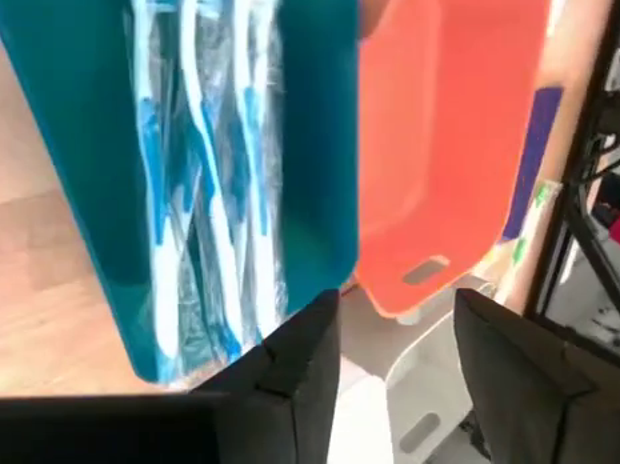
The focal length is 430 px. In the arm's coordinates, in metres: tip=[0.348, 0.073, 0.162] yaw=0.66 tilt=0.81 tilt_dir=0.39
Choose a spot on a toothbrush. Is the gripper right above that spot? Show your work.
Toothbrush: at (206, 11)
Going straight down, the gripper lands at: (203, 187)
Error right in the image ≈ 0.021 m
Error up in the image ≈ 0.060 m
Image right, in the arm's axes = (cos(yaw), sin(yaw)) = (cos(0.66), sin(0.66)) = (0.790, 0.613)
Image up, in the arm's axes = (-sin(yaw), cos(yaw)) = (-0.613, 0.790)
Move = error right × image right + error up × image up = 0.021 × (0.790, 0.613) + 0.060 × (-0.613, 0.790) = (-0.020, 0.060) m
Goal = tip + move = (0.348, 0.073) + (-0.020, 0.060) = (0.328, 0.133) m
Distance to move = √((-0.020)² + 0.060²) = 0.063 m
Lined up (within 0.02 m)? 0.063 ≥ 0.02, so no
